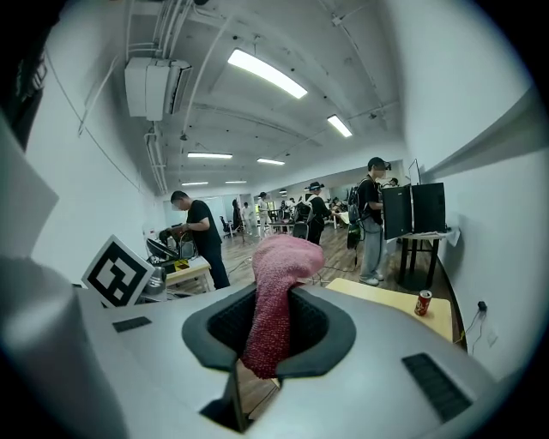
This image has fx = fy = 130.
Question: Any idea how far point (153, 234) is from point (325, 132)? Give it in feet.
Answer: about 18.4 feet

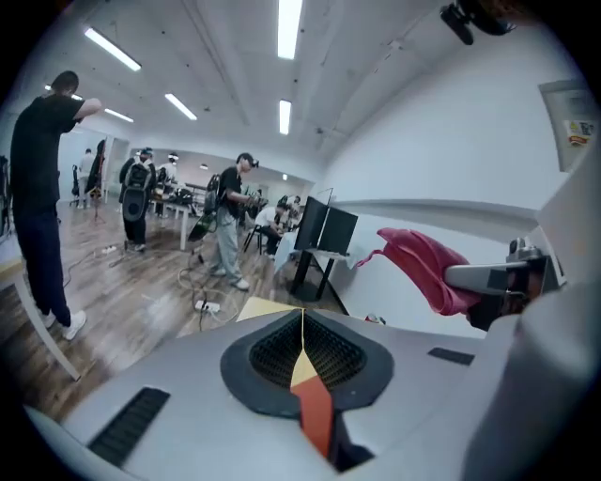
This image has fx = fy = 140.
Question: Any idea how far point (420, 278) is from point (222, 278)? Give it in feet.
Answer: about 6.6 feet

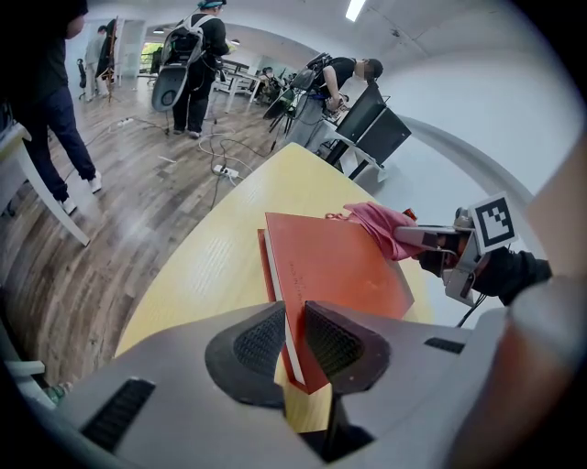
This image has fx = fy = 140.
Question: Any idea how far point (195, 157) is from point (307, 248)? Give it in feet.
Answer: about 5.2 feet

